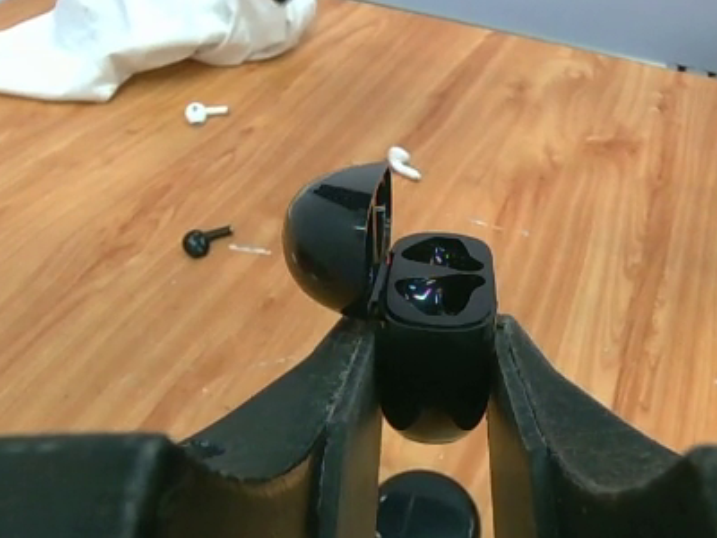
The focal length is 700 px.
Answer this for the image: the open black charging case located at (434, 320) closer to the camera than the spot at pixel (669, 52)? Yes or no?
Yes
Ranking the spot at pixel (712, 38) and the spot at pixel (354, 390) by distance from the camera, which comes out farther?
The spot at pixel (712, 38)
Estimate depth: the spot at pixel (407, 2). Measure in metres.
0.795 metres
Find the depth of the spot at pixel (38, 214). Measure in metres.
0.458 metres
